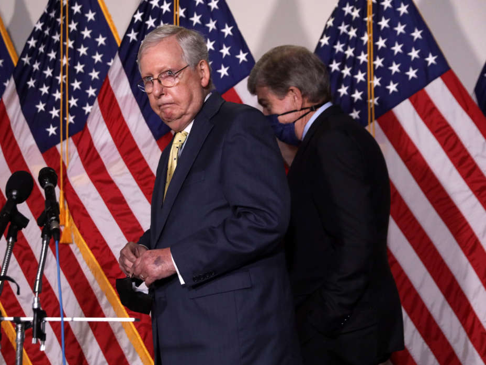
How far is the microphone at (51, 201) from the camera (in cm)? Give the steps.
Edge pixels: (48, 166), (51, 239)
Real size across the line of sight ≈ 17.1 cm
Apparent size = √((51 - 48)² + (239 - 166)²) = 73 px
Focal length ≈ 1650 px
Depth = focal length · real size / apparent size = 1650 · 17.1 / 73 = 386.5 cm
